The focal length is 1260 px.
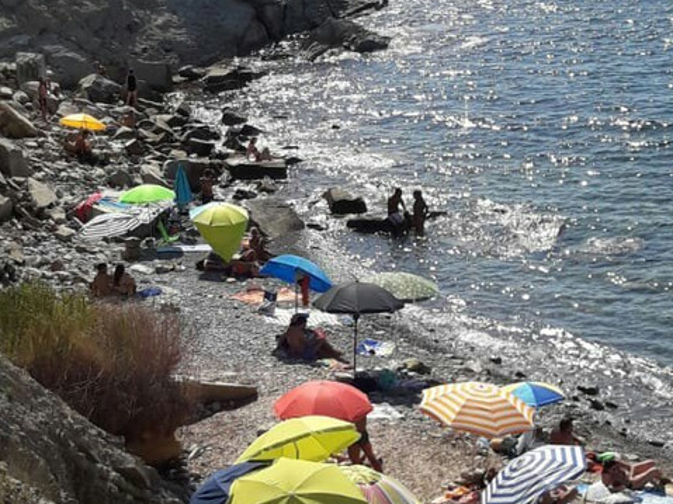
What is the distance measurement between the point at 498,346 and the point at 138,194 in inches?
341

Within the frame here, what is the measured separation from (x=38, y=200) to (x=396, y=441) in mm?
10753

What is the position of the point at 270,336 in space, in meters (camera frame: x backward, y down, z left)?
(-24.50, 1.64, 1.30)

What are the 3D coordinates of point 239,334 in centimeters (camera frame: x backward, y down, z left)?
(-2441, 161, 189)

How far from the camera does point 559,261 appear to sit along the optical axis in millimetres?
29764

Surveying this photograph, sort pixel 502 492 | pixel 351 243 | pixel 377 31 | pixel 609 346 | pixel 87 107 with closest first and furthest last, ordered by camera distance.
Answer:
pixel 502 492
pixel 609 346
pixel 351 243
pixel 87 107
pixel 377 31

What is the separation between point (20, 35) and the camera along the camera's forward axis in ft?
130

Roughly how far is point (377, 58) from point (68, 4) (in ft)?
45.0

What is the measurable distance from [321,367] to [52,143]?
12904mm

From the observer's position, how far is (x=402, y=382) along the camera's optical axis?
22903 millimetres

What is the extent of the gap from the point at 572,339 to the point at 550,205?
28.0 feet

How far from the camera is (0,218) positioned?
977 inches

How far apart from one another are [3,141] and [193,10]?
71.3 ft

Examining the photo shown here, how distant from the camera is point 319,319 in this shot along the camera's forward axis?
25.5 m

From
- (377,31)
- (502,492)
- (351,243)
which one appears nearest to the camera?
(502,492)

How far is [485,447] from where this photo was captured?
20451 mm

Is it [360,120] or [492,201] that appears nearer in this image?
[492,201]

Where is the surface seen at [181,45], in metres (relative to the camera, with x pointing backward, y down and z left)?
(-46.81, -7.79, 5.81)

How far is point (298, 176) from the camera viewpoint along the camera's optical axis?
35730 millimetres

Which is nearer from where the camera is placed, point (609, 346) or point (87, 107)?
point (609, 346)

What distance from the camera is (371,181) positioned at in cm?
3566

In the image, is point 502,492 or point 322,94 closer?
point 502,492

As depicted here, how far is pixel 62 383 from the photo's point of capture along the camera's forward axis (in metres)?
15.1
